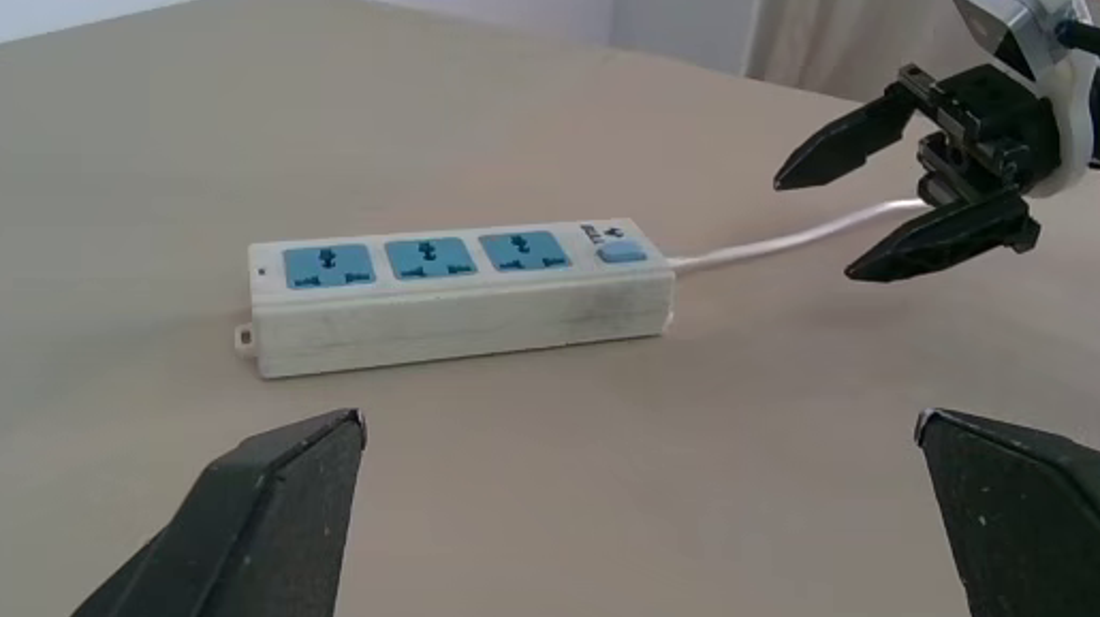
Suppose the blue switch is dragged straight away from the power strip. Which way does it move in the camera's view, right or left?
Right.
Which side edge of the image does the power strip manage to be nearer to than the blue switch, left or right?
Left.
